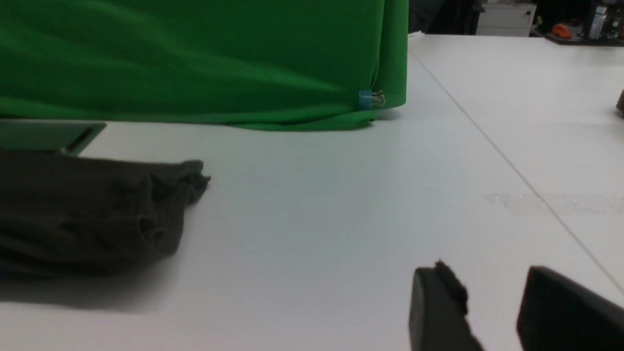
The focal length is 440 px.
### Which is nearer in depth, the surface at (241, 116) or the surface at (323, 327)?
surface at (323, 327)

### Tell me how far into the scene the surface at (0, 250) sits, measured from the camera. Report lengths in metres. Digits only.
0.359

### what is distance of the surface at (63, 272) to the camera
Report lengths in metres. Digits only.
0.362

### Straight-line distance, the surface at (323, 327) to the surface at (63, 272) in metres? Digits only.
0.216

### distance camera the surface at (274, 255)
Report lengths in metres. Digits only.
0.415

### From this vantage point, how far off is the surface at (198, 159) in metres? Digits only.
0.578

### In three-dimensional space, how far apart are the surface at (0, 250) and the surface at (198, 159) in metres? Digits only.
0.256

